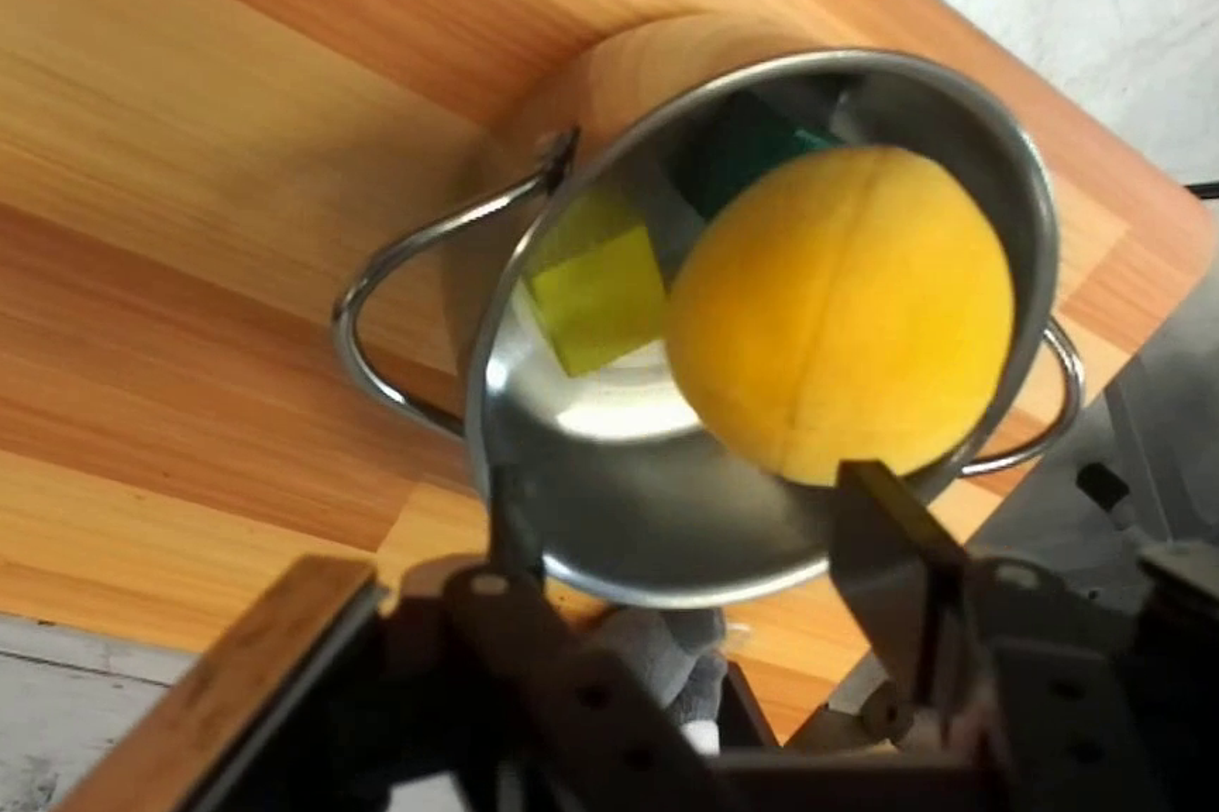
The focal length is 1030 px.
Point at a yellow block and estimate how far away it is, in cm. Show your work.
Pixel: (599, 300)
Opposite edges: (541, 333), (660, 273)
Span in the image = √((660 − 541)² + (333 − 273)²) = 133 px
True span ≈ 3.0 cm
Depth = focal length × true span ÷ span in the image = 1030 × 3.0 ÷ 133 = 23.2 cm
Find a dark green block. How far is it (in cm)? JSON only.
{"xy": [749, 151], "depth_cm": 23.7}
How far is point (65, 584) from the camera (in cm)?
28.2
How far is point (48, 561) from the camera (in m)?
0.276
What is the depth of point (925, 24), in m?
0.255
